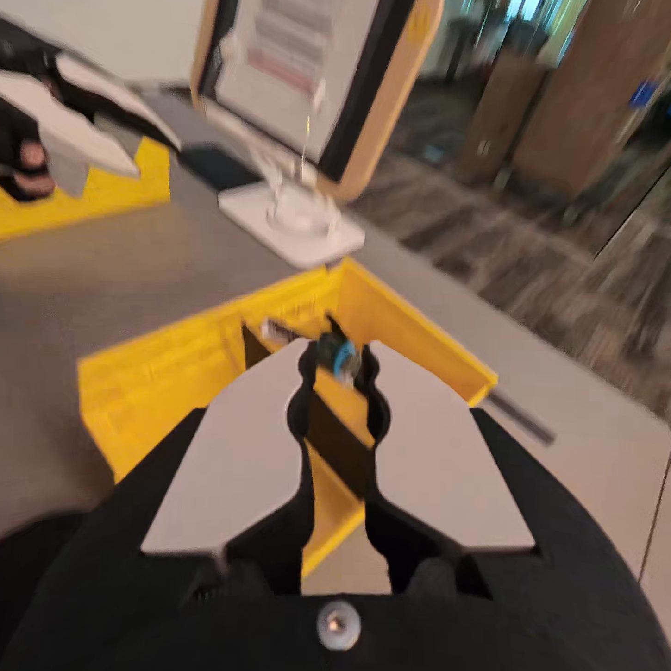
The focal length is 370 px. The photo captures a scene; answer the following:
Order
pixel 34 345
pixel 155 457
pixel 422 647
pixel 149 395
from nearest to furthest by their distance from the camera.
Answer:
pixel 422 647
pixel 155 457
pixel 149 395
pixel 34 345

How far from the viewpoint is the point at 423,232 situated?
90.16 inches

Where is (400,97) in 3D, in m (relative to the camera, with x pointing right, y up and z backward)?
(0.069, 0.247, -0.414)

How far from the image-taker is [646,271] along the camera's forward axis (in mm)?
2521

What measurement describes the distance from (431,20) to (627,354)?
1998mm

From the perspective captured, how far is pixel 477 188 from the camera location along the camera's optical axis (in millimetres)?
2974

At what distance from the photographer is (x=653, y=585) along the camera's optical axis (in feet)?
1.166

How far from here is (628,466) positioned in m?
0.429

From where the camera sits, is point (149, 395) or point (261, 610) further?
point (149, 395)

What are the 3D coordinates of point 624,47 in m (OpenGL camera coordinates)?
(1.640, 1.611, -2.213)

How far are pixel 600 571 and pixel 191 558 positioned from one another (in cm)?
6.7

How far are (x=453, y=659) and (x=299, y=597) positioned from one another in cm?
2.1

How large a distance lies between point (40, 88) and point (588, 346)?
6.889ft

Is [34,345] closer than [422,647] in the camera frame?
No

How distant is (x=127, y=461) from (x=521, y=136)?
3.552 m

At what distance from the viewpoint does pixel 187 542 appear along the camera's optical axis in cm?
6.2

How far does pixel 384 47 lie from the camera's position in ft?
1.348

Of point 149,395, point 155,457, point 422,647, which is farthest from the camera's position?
point 149,395

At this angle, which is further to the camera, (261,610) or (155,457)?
(155,457)

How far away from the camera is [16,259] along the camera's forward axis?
48.1 centimetres

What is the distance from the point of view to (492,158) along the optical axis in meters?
3.054

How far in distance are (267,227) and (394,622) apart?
24.91 inches

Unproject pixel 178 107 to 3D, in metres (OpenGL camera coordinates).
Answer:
(-0.358, 0.516, -0.916)
